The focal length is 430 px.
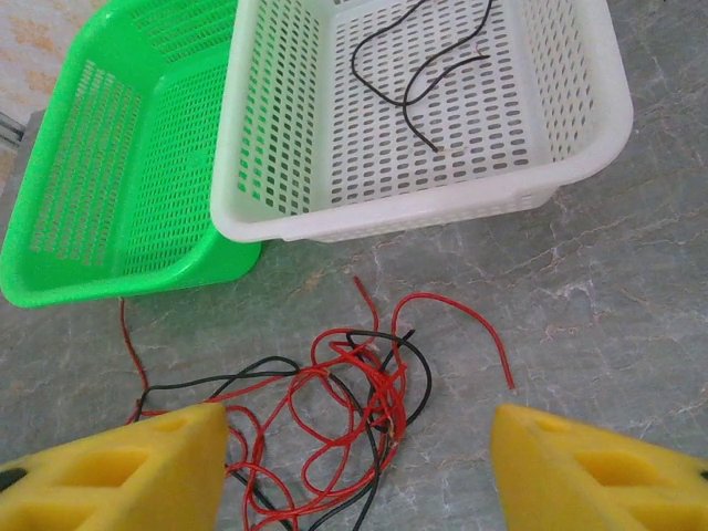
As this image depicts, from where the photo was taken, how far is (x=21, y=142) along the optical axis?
0.679 metres

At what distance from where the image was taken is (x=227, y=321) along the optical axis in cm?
39.9

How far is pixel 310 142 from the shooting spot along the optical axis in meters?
0.401

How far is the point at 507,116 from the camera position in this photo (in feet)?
1.154

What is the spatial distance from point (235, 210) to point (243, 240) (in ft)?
0.105

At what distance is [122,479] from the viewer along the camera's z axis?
0.236 feet

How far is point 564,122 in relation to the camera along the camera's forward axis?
0.951ft

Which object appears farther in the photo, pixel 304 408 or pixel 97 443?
pixel 304 408

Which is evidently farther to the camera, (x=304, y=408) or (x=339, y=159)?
(x=339, y=159)

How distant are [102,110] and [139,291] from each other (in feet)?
1.005

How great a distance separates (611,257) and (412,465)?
0.197 m

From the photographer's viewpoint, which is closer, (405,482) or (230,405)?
(405,482)

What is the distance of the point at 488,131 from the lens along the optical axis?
35.4cm

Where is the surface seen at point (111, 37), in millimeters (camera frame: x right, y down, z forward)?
(-296, -269, 513)

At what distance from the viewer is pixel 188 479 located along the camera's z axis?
0.074m

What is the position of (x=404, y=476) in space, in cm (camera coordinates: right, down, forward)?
(3.2, 14.8, 29.6)

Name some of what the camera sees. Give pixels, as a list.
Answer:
- white basket (431, 216)

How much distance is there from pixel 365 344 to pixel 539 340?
124mm
